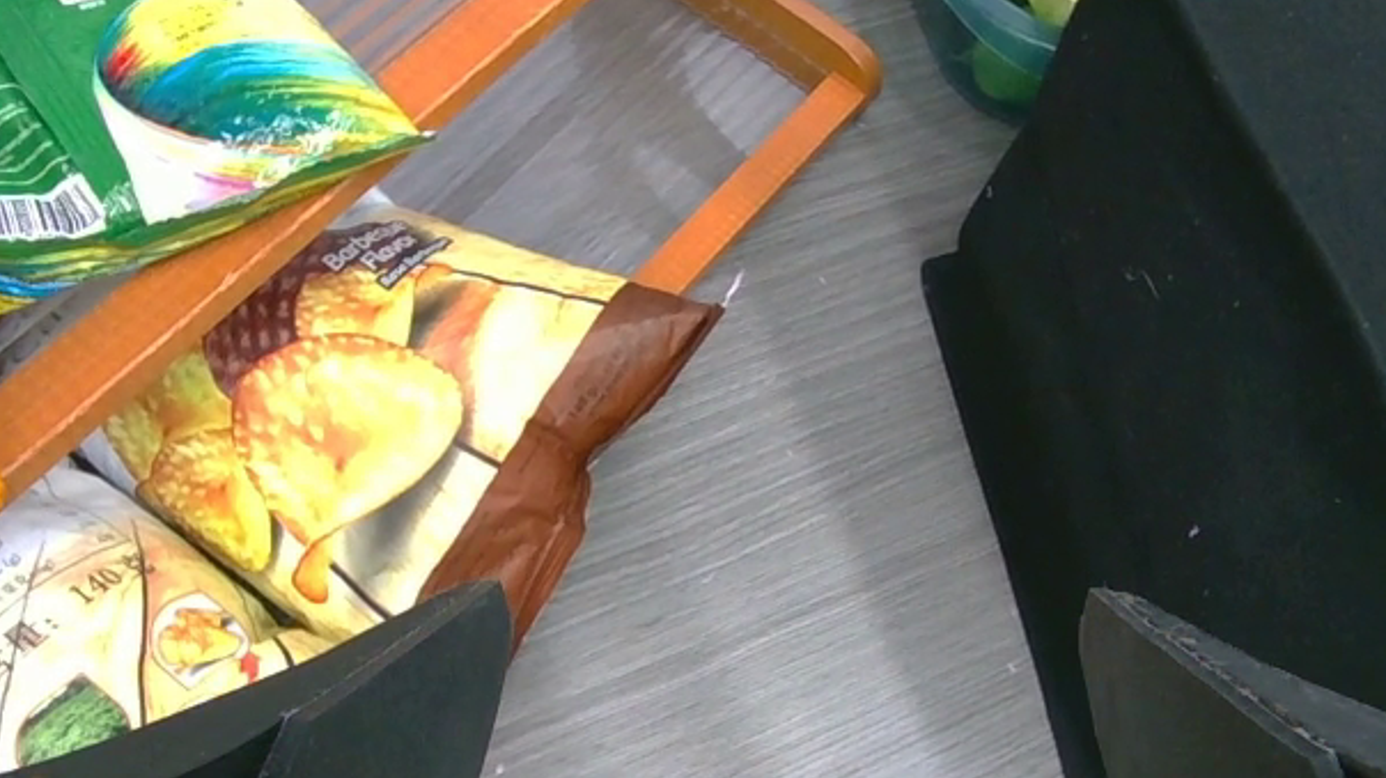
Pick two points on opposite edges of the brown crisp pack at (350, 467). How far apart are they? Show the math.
Physical span ≈ 14.2 cm
Edges: (271, 600), (490, 236)
Apparent span = sqrt((490 - 271)^2 + (600 - 236)^2) = 425 px
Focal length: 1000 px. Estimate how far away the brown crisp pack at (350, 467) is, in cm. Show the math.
Distance = focal length * physical span / apparent span = 1000 * 14.2 / 425 = 33.4 cm
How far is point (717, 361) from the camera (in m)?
0.432
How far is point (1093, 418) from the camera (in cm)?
36.1
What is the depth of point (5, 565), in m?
0.264
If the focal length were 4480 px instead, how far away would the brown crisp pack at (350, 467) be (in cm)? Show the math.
Distance = focal length * physical span / apparent span = 4480 * 14.2 / 425 = 149.7 cm
